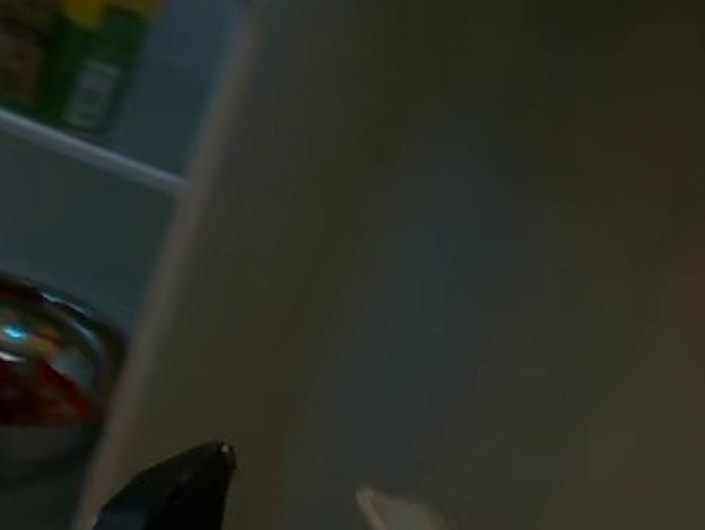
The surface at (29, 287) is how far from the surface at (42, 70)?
Close to 178 mm.

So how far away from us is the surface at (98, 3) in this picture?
Approximately 388 mm.

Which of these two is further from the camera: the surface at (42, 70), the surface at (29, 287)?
That's the surface at (29, 287).

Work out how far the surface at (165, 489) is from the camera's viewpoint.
The camera is 91 mm from the surface at (165, 489).

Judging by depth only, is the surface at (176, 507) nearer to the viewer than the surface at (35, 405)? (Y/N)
Y

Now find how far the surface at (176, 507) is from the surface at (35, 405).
Around 442 mm, point to point.

